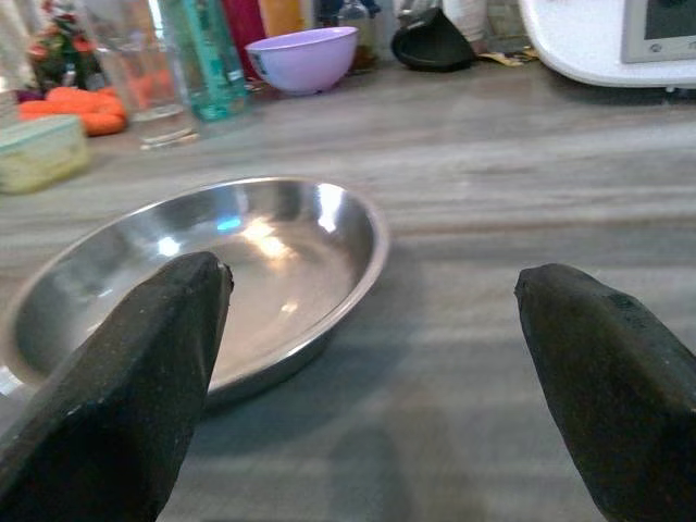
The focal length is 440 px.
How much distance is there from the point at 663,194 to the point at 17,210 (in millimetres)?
446

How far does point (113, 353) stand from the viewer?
61mm

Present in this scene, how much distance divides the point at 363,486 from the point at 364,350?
4.9cm

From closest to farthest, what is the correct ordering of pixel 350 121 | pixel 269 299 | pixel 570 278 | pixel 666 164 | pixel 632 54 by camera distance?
1. pixel 570 278
2. pixel 269 299
3. pixel 666 164
4. pixel 632 54
5. pixel 350 121

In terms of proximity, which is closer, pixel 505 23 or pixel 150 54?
pixel 150 54

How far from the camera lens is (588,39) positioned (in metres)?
0.33

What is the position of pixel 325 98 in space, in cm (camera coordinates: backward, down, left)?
(-48.6, -17.2, 2.5)

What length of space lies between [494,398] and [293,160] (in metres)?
0.26

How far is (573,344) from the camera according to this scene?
0.08 meters

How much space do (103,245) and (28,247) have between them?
0.12m

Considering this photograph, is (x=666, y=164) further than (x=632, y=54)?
No

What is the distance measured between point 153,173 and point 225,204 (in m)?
0.19

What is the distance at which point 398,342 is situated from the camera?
0.16 m

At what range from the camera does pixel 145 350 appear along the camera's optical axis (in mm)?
62

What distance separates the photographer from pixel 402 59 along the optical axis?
56.4 cm

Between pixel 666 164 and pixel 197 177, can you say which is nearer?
pixel 666 164

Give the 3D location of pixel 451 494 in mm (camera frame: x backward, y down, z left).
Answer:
(-109, 60, -26)

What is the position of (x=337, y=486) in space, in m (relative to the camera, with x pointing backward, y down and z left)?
(-0.116, 0.061, 0.003)

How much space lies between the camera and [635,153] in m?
0.25

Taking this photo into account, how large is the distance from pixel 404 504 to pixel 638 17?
0.37 metres

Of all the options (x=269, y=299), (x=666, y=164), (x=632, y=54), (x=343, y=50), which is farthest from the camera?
(x=343, y=50)

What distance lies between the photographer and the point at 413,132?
345mm

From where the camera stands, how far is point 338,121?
0.41m
